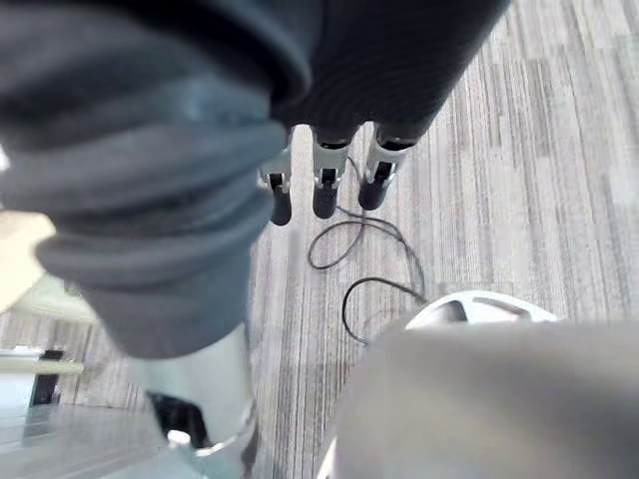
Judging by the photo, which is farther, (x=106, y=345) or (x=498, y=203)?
(x=106, y=345)

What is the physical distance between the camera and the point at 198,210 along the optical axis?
45 millimetres

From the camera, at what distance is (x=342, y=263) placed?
0.629 metres

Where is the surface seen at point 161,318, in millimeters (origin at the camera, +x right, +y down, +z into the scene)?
(-26, 11, 51)

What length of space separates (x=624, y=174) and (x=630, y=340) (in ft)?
1.791

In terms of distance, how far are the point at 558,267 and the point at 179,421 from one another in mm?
637

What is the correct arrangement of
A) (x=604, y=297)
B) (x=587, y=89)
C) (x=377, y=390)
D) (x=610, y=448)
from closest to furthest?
(x=610, y=448) < (x=377, y=390) < (x=604, y=297) < (x=587, y=89)

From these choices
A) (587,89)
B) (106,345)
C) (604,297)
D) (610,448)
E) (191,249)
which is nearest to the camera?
(191,249)

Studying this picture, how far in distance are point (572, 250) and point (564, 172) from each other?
0.152 meters

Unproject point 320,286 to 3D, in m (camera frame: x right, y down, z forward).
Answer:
(0.021, 0.073, 0.629)

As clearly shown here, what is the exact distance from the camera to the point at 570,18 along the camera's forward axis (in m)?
0.633

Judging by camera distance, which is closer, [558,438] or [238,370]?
[238,370]

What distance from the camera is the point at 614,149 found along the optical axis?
21.16 inches

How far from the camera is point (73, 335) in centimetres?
75.4

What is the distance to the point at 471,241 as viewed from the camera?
1.850ft

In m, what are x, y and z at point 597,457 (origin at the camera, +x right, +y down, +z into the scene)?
(0.120, 0.086, 0.121)

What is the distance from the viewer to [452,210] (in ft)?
1.937

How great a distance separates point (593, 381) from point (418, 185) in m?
0.536

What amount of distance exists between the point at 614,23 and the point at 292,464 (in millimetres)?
1114

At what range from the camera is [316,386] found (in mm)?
576

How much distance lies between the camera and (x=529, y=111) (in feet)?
1.972

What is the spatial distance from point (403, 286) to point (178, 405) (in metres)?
0.558

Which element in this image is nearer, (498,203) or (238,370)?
(238,370)
